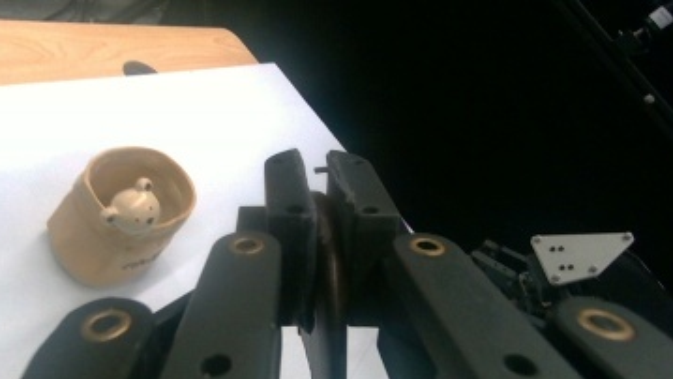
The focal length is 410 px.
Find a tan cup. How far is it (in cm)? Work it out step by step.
Pixel: (105, 256)
Opposite edges: (74, 274), (165, 155)
Size in pixels = sqrt((165 - 74)**2 + (274 - 155)**2) = 150 px
Real size ~ 10.4 cm
Depth = focal length * real size / size in pixels = 410 * 10.4 / 150 = 28.4 cm
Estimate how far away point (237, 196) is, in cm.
44.2
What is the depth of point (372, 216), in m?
0.085
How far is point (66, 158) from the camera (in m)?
0.339
